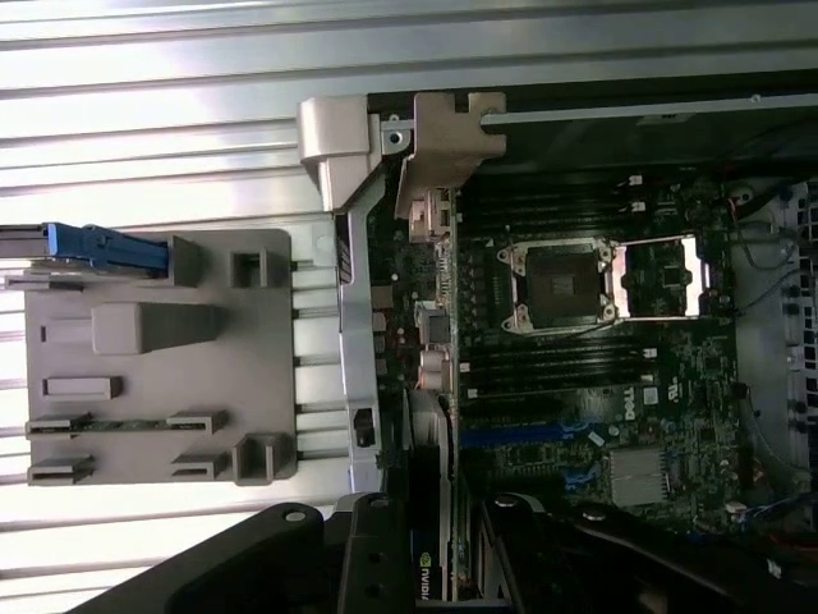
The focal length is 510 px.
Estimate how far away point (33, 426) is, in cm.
38.7
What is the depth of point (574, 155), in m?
0.347
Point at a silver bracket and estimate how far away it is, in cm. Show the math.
Position in the image: (339, 137)
Endpoints: (336, 97), (344, 206)
Size in pixels = sqrt((344 - 336)^2 + (206 - 97)^2) = 109 px
True size: about 5.4 cm
Depth = focal length * true size / size in pixels = 510 * 5.4 / 109 = 25.3 cm
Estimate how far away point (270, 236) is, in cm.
41.5
